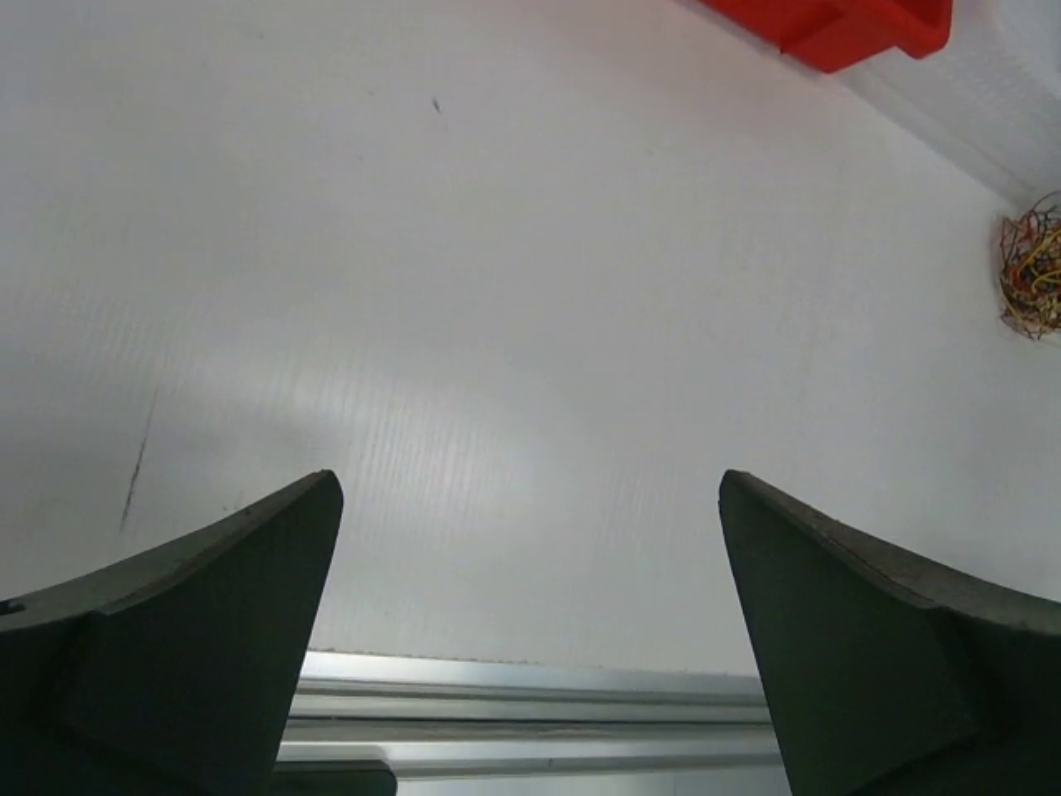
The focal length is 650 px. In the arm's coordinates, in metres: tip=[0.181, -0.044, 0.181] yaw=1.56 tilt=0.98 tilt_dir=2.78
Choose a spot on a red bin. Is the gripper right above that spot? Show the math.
Red bin: at (831, 33)
Where the gripper would land: (336, 454)
Gap right in the picture ≈ 0.287 m
Gap up in the picture ≈ 0.256 m
Picture right, in the arm's axes = (cos(yaw), sin(yaw)) = (cos(1.56), sin(1.56)) = (0.011, 1.000)
Picture up, in the arm's axes = (-sin(yaw), cos(yaw)) = (-1.000, 0.011)
Move = gap right * picture right + gap up * picture up = 0.287 * (0.011, 1.000) + 0.256 * (-1.000, 0.011) = (-0.253, 0.290) m
New position = tip + move = (0.181, -0.044) + (-0.253, 0.290) = (-0.072, 0.246) m
Distance to move = sqrt((-0.253)^2 + 0.290^2) = 0.385 m
Lined up (within 0.02 m)? 0.385 >= 0.02, so no
